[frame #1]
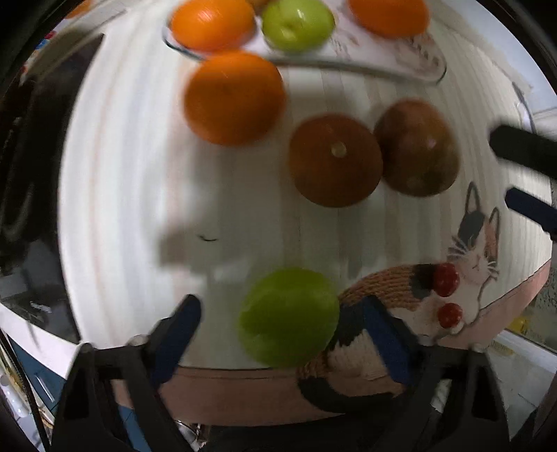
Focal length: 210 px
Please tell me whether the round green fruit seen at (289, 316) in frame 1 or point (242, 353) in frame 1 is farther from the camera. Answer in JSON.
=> {"value": "point (242, 353) in frame 1"}
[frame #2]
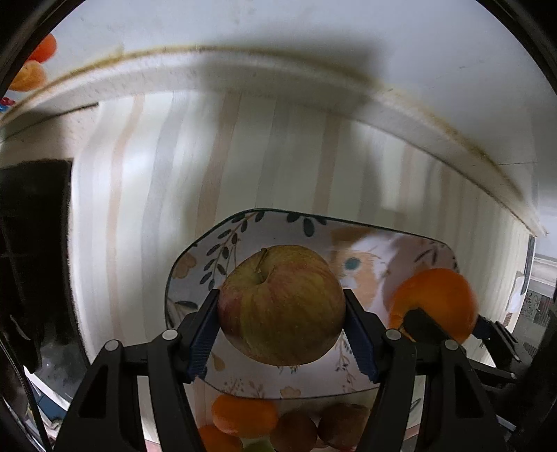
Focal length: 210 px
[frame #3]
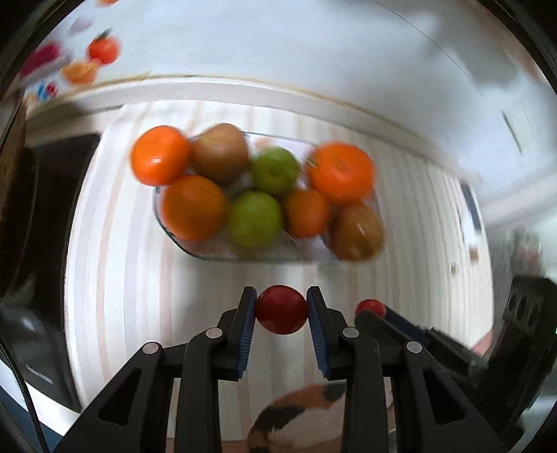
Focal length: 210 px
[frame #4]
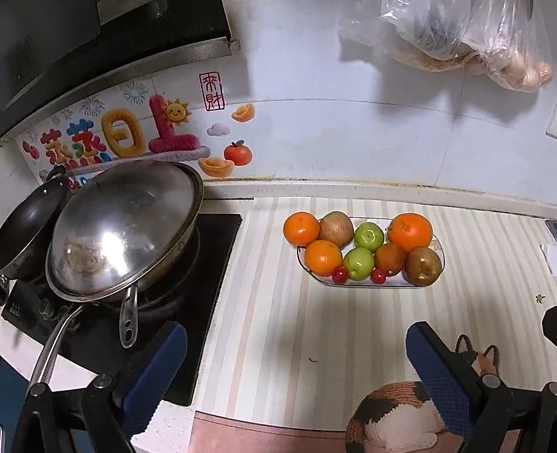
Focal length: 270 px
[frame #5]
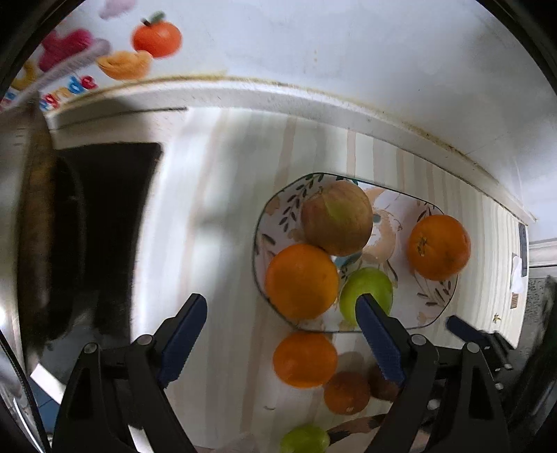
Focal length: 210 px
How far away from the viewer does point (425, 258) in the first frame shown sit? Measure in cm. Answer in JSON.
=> {"value_cm": 14.8}
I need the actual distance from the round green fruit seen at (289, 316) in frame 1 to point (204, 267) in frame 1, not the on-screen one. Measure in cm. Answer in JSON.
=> {"value_cm": 7.0}
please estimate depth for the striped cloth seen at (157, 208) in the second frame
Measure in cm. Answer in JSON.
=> {"value_cm": 16.1}
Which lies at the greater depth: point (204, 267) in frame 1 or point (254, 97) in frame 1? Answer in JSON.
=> {"value": "point (204, 267) in frame 1"}
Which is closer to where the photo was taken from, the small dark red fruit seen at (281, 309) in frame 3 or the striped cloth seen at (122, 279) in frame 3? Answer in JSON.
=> {"value": "small dark red fruit"}
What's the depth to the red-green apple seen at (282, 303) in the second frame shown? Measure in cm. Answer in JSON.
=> {"value_cm": 8.3}
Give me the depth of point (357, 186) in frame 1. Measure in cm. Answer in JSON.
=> {"value_cm": 9.5}
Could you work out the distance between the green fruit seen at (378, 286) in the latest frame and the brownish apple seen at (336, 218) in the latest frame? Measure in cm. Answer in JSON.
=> {"value_cm": 7.2}
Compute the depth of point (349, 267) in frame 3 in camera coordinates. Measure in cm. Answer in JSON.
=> {"value_cm": 26.2}
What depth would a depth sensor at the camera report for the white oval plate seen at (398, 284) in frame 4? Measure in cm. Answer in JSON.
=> {"value_cm": 41.8}
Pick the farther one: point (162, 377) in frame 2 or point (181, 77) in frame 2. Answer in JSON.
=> {"value": "point (181, 77) in frame 2"}
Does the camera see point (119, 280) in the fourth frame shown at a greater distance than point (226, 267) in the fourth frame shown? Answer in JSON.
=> {"value": false}
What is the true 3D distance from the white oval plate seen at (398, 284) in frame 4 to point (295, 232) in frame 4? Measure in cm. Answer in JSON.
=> {"value_cm": 19.9}
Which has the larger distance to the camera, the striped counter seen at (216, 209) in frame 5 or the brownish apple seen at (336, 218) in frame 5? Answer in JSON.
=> {"value": "striped counter"}
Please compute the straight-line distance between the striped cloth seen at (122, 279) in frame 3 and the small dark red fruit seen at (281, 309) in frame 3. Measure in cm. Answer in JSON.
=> {"value_cm": 18.7}
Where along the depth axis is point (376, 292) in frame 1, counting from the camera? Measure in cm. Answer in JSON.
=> {"value_cm": 14.6}
